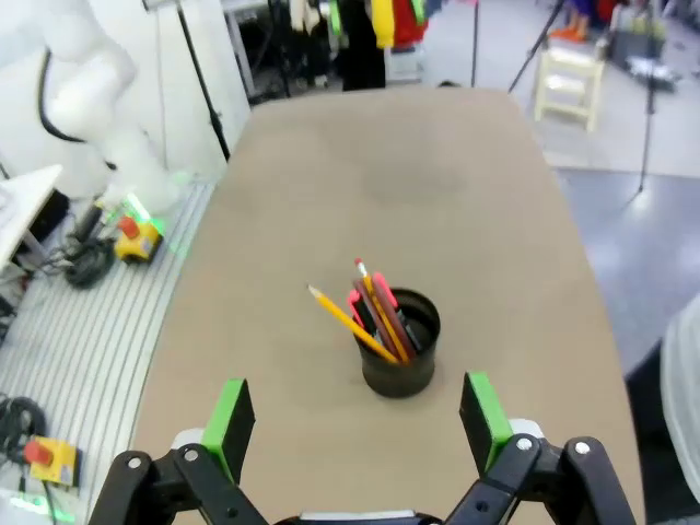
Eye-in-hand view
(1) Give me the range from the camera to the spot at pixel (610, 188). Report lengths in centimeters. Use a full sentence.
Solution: The z-distance from the camera to the spot at pixel (610, 188) is 193.9 centimeters.
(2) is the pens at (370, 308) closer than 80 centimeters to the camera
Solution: yes
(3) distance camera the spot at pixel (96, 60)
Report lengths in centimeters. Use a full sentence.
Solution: Measured from the camera, the spot at pixel (96, 60) is 60.1 centimeters away.
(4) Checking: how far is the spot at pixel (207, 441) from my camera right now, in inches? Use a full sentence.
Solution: In camera coordinates, the spot at pixel (207, 441) has a depth of 4.0 inches.
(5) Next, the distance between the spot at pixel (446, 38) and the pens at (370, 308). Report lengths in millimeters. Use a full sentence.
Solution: A straight line from the spot at pixel (446, 38) to the pens at (370, 308) would be 3906 millimeters long.
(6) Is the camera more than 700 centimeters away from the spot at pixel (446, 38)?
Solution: no
